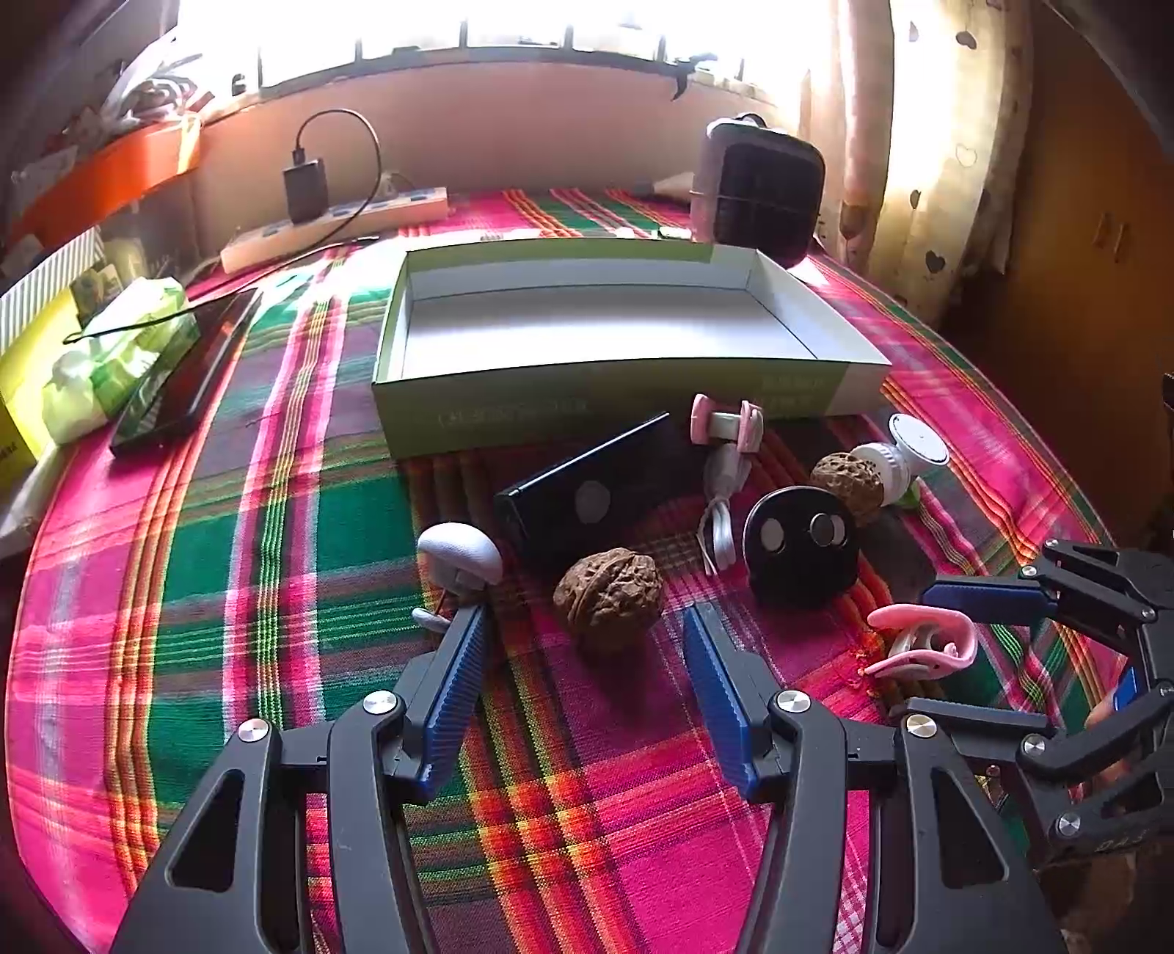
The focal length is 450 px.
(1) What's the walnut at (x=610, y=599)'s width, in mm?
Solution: ~30 millimetres.
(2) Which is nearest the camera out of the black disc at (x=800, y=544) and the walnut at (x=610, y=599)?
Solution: The walnut.
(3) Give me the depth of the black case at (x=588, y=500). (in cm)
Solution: ~13.6 centimetres.
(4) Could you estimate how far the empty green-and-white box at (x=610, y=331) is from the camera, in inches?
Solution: ~9.4 inches.
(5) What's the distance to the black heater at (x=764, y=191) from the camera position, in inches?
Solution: ~11.5 inches.
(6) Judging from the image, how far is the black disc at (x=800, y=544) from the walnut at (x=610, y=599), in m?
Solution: ~0.069 metres.
